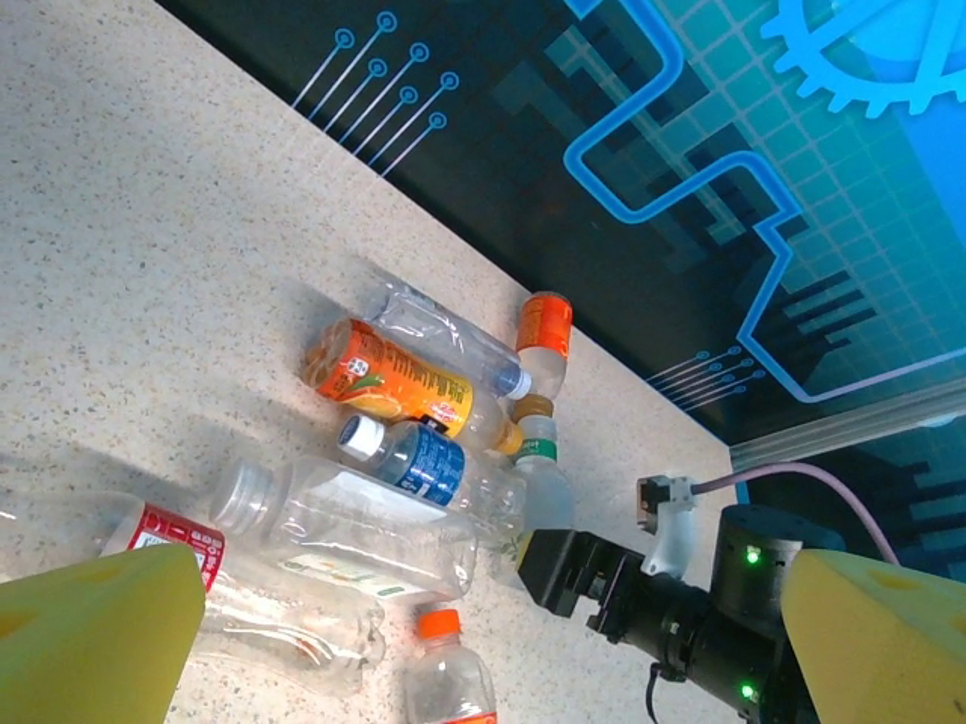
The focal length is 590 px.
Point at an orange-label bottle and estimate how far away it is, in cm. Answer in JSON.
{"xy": [356, 368], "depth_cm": 42.3}
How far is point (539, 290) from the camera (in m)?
0.759
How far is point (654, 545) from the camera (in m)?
0.443
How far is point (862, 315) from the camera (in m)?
0.746
